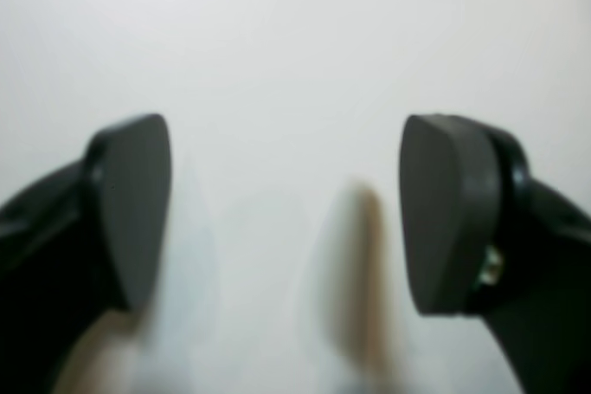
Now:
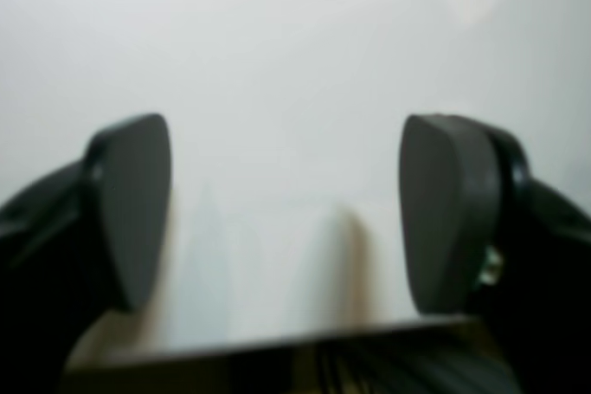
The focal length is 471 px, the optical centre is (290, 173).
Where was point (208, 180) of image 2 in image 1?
[323, 278]
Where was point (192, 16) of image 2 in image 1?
[317, 121]
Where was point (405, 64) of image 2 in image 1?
hidden
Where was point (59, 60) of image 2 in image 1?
[194, 167]
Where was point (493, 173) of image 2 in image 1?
on the gripper
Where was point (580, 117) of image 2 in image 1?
out of view
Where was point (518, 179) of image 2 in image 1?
on the gripper
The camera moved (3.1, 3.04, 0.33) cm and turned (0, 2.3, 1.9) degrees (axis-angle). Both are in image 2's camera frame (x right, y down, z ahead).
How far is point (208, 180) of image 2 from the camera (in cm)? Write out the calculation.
Same point in image 1: (323, 278)
Lens distortion: small
Corrected for the turn = (323, 278) rotated by (0, -2.3, -1.9) degrees = (307, 277)
Disparity in x = 307 − 208 = 99 px
Pixels from centre = 307 − 290 = 17 px
Depth = (focal length × move right − pixels from centre × move ahead) ÷ disparity = (471 × 3.1 − 17 × 0.33) ÷ 99 = (1460.1 − 5.61) ÷ 99 = 1454.49 ÷ 99 = 14.7 cm
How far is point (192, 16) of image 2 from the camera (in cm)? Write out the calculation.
Same point in image 1: (317, 121)
Lens distortion: small
Corrected for the turn = (317, 121) rotated by (0, -2.3, -1.9) degrees = (296, 121)
Disparity in y = 121 − 16 = 105 px
Pixels from centre = 121 − 173 = -52 px
Depth = (focal length × move down − pixels from centre × move ahead) ÷ disparity = (471 × 3.04 − (-52) × 0.33) ÷ 105 = (1431.84 − (-17.16)) ÷ 105 = 1449 ÷ 105 = 13.8 cm
